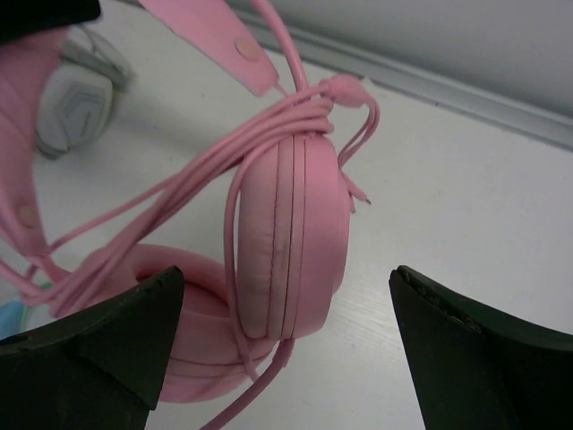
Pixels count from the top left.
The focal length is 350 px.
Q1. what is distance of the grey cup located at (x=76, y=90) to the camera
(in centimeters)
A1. Relative to the camera, the grey cup located at (x=76, y=90) sits at a depth of 41.8 centimeters.

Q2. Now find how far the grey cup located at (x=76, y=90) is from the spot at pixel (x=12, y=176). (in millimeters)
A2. Straight-line distance, the spot at pixel (x=12, y=176) to the grey cup located at (x=76, y=90): 315 millimeters.

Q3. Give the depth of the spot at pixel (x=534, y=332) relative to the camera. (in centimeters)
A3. Seen from the camera, the spot at pixel (x=534, y=332) lies at a depth of 7.4 centimeters.

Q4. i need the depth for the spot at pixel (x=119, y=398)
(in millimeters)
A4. Looking through the camera, the spot at pixel (x=119, y=398) is about 91 millimeters away.

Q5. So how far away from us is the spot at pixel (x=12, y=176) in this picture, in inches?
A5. The spot at pixel (x=12, y=176) lies at roughly 6.4 inches from the camera.

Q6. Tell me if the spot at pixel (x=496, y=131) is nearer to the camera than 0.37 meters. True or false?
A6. false

